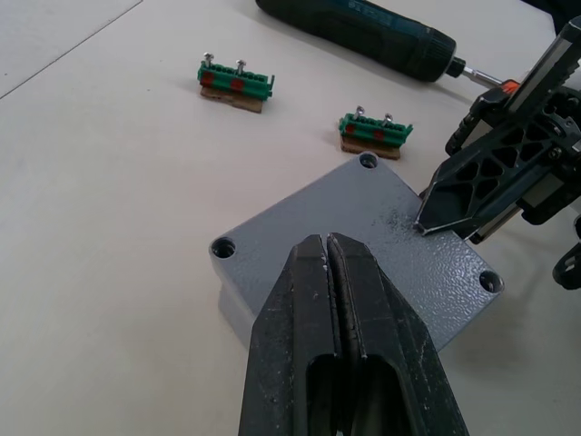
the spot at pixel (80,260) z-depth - 14.8cm
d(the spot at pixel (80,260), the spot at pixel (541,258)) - 24.2cm
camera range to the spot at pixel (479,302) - 11.6cm
